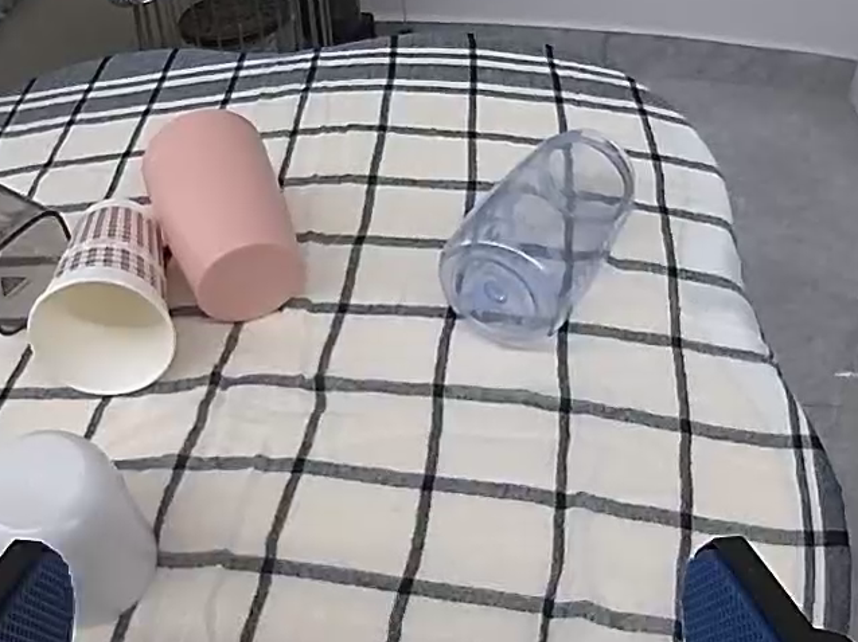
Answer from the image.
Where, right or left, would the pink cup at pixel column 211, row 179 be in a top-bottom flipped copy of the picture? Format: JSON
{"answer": "left"}
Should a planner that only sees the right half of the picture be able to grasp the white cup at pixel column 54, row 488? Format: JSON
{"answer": "no"}
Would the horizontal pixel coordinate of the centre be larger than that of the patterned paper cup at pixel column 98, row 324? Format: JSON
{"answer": "yes"}
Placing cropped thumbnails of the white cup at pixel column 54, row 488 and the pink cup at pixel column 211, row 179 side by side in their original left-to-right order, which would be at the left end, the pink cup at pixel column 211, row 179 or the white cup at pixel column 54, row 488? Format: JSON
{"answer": "the white cup"}
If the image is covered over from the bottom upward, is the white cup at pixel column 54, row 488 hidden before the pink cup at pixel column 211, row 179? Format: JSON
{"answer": "yes"}
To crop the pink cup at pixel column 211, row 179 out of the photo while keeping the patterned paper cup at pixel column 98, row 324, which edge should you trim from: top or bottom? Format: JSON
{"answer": "top"}
